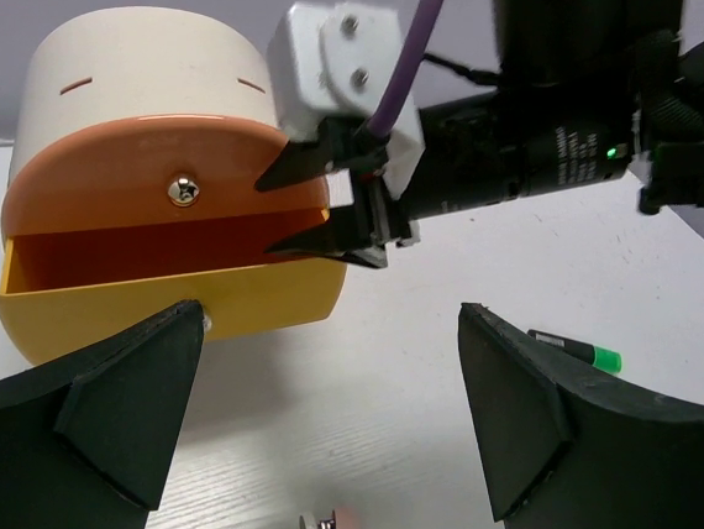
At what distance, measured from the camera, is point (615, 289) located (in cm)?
64.9

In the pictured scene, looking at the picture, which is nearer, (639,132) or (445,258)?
(639,132)

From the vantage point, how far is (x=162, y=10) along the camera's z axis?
37.5 cm

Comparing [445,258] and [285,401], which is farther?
[445,258]

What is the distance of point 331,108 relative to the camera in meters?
0.161

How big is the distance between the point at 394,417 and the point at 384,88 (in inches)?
14.28

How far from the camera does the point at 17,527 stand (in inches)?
2.81

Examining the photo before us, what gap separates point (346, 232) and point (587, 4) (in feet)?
0.433

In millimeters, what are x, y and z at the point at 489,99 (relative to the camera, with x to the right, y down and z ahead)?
(66, -79, 230)

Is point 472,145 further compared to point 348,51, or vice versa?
point 472,145

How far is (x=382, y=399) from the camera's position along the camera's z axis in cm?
47.5

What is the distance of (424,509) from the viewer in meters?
0.414

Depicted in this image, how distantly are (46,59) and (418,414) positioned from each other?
0.433 m

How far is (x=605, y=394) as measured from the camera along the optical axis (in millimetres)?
77

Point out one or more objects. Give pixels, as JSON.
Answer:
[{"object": "green-capped highlighter", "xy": [577, 350]}]

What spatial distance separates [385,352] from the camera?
1.677 feet

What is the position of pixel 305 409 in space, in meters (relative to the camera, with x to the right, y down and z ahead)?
(-0.043, 0.135, 0.452)
